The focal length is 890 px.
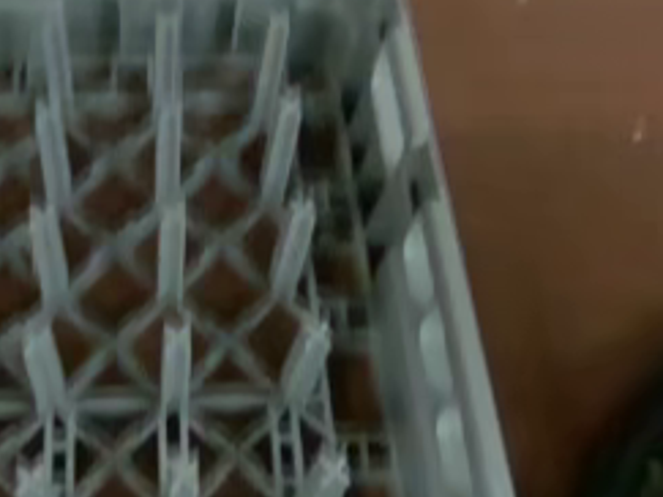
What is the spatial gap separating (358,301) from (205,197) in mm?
97

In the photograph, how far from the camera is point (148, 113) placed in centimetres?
47.7

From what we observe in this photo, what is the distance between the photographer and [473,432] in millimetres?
327

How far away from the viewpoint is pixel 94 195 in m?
0.449

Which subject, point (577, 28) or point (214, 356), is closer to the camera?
point (214, 356)

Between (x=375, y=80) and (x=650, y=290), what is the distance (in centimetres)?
18.5

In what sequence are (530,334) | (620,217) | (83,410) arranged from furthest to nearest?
(620,217), (530,334), (83,410)

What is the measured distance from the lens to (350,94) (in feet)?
1.634

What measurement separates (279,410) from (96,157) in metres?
0.167

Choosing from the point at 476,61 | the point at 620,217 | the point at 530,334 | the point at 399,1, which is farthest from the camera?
the point at 476,61

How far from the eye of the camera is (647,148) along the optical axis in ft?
1.773

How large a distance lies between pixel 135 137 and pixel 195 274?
3.31 inches

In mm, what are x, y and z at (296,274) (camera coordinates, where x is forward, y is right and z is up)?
(405, -17, -12)

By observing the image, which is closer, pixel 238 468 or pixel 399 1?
pixel 238 468

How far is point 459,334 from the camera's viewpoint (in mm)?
344

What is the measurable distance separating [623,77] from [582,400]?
0.218 metres

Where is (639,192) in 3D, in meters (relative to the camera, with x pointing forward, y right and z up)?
(0.523, 0.170, 0.032)

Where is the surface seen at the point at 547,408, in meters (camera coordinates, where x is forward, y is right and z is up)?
(0.447, 0.102, -0.076)

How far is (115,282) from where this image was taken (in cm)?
42.8

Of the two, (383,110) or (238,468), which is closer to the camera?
(238,468)

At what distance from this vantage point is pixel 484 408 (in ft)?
1.085

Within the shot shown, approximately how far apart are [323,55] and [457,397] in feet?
0.774

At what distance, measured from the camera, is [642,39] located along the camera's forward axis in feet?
1.922
